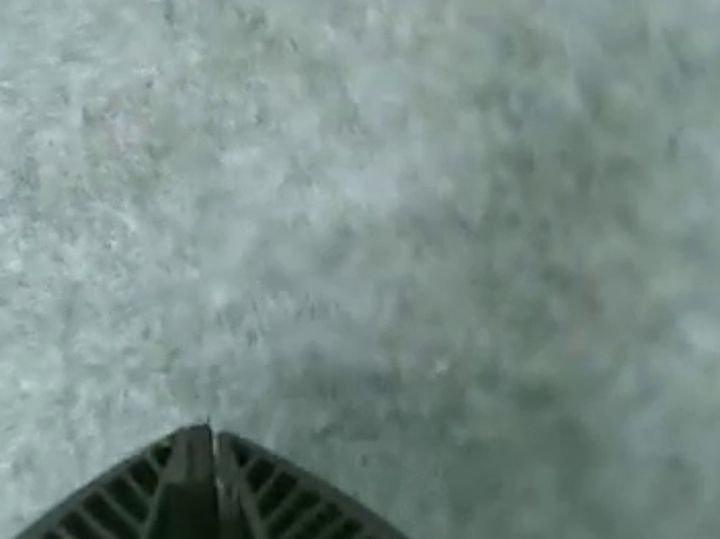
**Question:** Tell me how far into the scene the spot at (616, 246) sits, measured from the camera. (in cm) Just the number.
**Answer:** 17.1

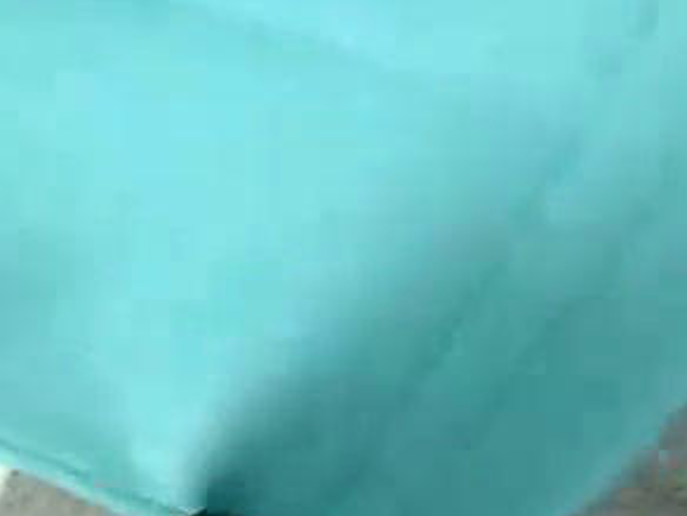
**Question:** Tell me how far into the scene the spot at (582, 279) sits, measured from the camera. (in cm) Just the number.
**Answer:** 12.0

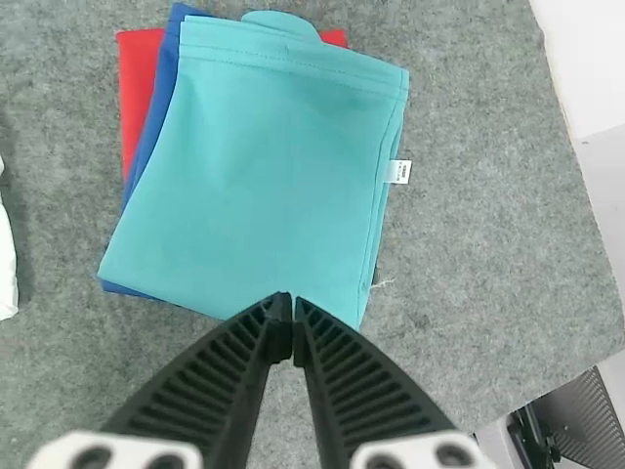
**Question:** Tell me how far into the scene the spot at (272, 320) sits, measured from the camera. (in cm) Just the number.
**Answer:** 12.0

